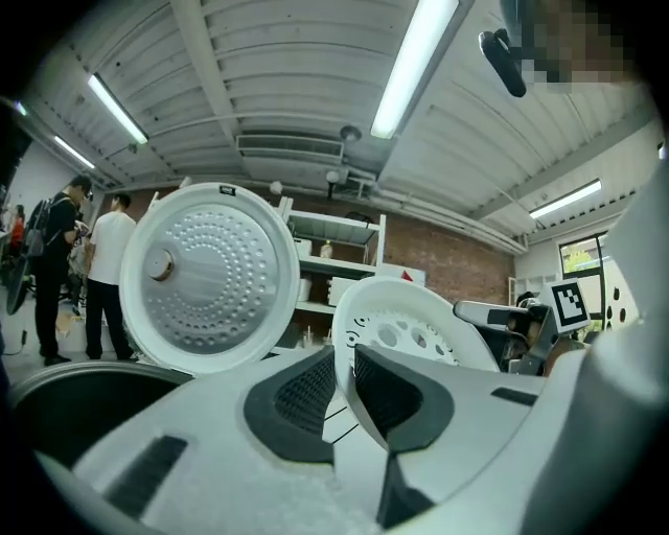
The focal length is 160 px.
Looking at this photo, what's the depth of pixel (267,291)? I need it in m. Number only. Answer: 0.20
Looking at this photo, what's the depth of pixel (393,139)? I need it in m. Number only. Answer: 1.39
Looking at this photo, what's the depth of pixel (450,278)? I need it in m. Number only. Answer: 2.22
